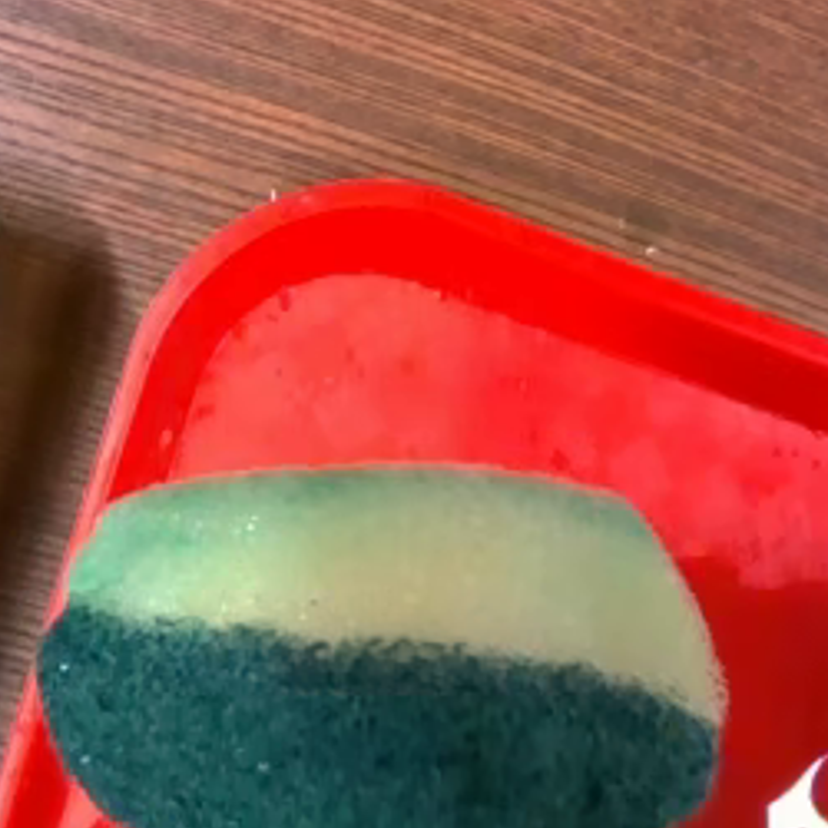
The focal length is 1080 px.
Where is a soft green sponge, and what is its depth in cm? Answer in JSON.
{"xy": [382, 693], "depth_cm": 7.3}
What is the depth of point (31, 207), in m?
0.20
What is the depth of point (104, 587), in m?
0.08
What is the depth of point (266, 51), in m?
0.20
